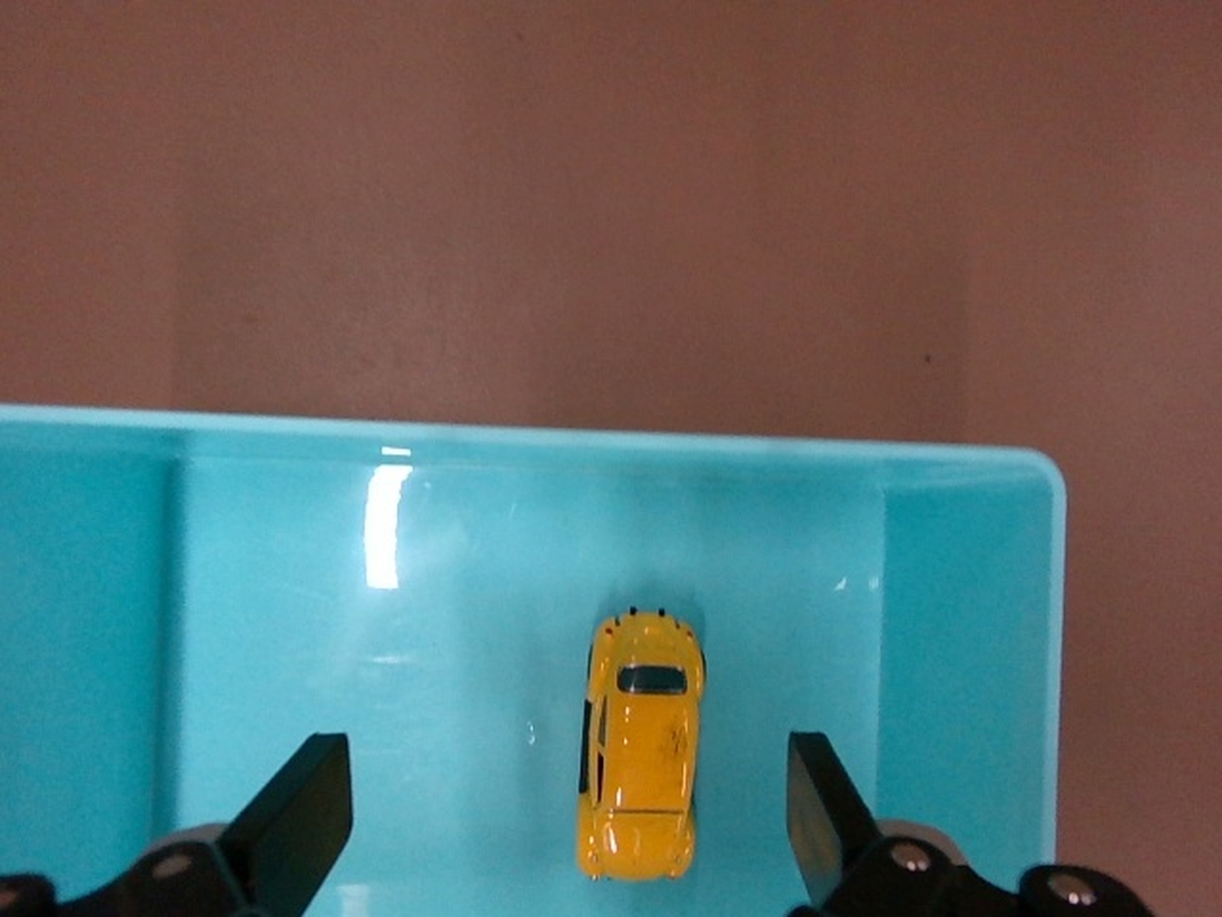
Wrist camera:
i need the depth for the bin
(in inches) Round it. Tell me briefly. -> That's 11 inches.
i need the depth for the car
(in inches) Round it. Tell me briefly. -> That's 10 inches.
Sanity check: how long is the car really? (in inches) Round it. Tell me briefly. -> around 4 inches
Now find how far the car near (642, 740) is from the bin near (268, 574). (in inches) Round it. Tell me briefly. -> I'd say 6 inches.
